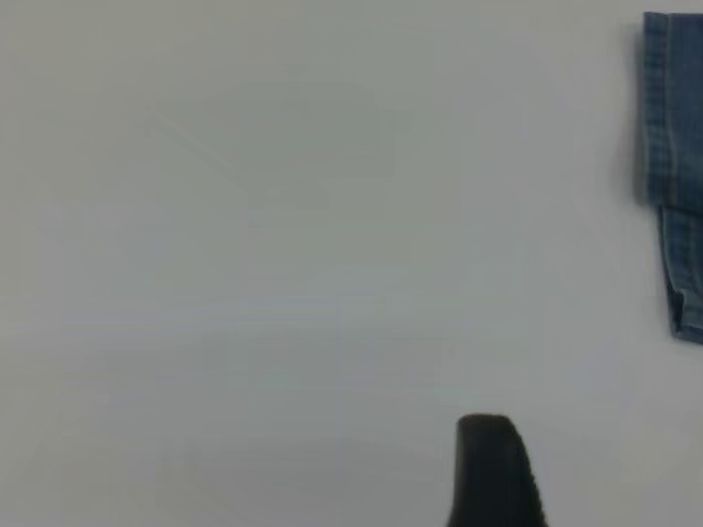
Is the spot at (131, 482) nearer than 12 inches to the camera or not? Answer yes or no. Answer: no
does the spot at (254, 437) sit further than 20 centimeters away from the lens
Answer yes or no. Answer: yes
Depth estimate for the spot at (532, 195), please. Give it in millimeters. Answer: About 563 millimeters.
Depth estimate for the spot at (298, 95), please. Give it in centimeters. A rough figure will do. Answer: About 62 centimeters from the camera.
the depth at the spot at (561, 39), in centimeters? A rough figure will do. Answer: The spot at (561, 39) sits about 66 centimeters away.
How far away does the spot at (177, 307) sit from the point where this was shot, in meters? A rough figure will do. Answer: I'd say 0.50 meters.
